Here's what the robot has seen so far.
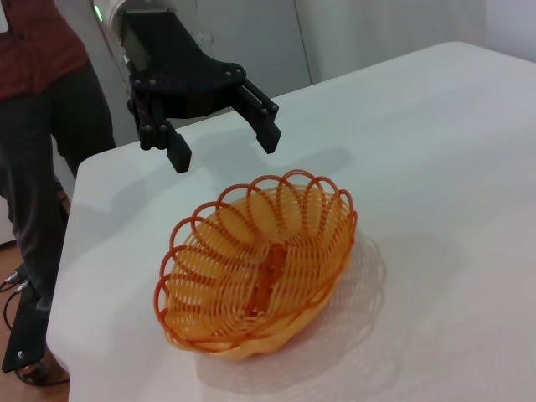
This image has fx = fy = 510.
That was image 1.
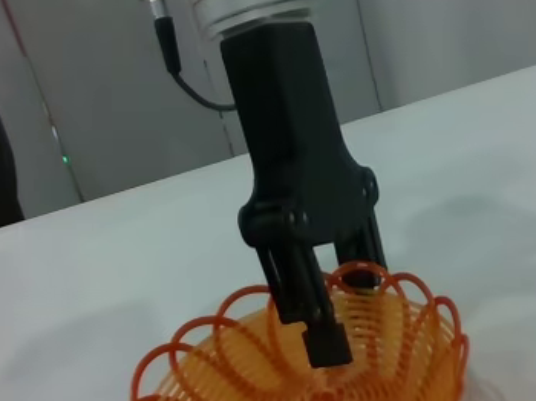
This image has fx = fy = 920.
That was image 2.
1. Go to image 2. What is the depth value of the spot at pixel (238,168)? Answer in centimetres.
Approx. 77 centimetres.
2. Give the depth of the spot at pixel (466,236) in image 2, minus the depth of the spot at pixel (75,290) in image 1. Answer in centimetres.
12 centimetres.
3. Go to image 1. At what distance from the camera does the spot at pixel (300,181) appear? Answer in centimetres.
Approx. 54 centimetres.
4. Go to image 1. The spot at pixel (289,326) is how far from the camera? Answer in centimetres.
Approx. 33 centimetres.
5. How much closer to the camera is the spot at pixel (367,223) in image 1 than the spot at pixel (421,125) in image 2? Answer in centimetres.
32 centimetres.
